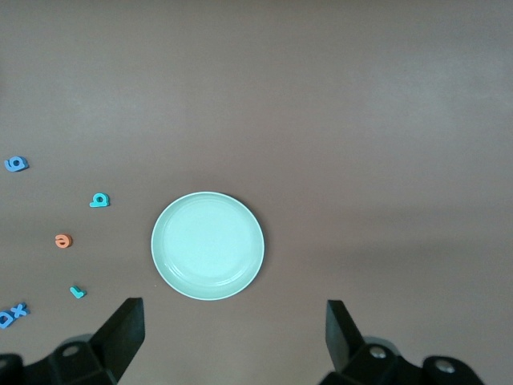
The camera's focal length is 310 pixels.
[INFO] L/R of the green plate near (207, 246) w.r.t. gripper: Left
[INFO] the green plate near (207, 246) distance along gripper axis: 39.6 centimeters
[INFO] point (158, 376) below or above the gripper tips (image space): Below
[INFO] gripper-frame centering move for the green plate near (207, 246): Left: 7.9 centimeters; down: 8.3 centimeters
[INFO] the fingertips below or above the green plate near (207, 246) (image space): Below
